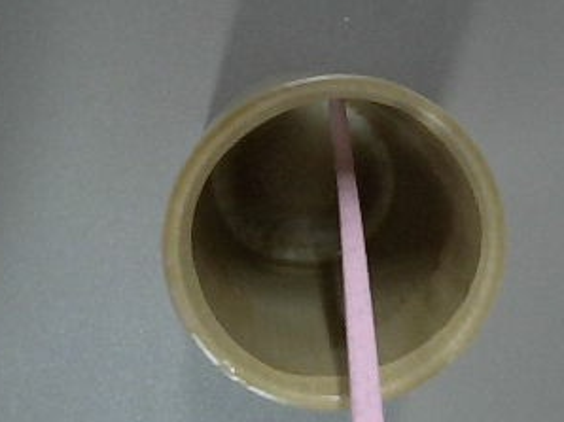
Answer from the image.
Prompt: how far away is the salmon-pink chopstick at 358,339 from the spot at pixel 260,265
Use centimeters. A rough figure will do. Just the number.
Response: 12

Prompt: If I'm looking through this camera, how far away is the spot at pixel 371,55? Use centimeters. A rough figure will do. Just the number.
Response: 33

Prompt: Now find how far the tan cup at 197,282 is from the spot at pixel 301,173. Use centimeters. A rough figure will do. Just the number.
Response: 11

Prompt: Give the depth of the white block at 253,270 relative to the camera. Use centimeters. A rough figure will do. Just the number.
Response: Not in the image

